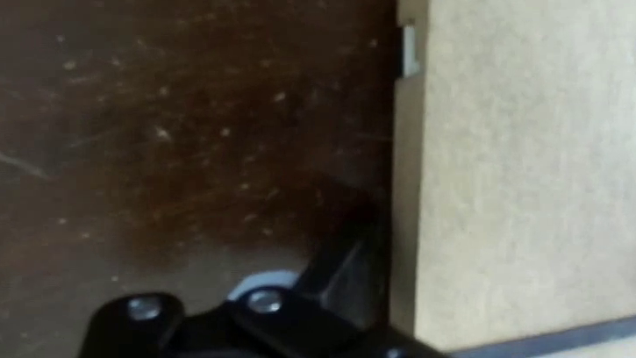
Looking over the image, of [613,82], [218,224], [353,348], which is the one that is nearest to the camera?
[353,348]

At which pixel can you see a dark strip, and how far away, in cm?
(589, 336), 14.7 cm

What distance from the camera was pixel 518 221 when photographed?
0.427ft

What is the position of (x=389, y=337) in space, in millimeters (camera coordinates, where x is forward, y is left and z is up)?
(94, -10, -23)

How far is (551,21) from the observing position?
0.11 meters

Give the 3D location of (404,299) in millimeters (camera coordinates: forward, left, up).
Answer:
(141, -19, -26)

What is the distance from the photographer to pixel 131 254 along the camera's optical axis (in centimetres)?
14.1

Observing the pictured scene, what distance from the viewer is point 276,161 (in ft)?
0.46

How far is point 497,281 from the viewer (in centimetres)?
13.5

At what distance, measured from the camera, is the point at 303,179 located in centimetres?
14.3

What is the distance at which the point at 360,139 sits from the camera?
14.2 cm

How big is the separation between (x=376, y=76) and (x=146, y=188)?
5.2 cm

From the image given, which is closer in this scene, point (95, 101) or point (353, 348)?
point (353, 348)

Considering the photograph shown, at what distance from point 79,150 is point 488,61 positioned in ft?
0.26

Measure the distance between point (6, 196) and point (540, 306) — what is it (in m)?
0.11

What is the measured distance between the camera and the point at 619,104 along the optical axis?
12.4 cm

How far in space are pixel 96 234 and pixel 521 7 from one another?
9.5 cm

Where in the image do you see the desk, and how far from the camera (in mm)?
[72,89], 126 mm

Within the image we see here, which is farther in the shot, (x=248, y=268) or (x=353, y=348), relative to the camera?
(x=248, y=268)
